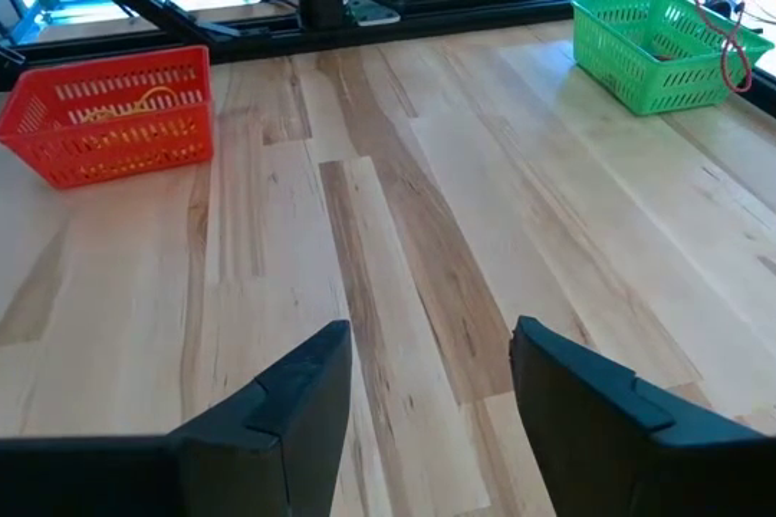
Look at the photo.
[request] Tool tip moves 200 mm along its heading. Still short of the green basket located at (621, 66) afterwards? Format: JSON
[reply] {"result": true}
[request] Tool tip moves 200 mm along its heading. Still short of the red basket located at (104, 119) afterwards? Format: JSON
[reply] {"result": true}
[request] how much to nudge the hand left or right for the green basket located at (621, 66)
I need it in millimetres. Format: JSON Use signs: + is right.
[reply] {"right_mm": 198}
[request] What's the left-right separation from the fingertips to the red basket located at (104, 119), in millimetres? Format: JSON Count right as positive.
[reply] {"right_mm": -221}
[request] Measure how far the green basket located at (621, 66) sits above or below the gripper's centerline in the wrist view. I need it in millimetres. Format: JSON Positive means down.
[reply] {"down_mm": -72}
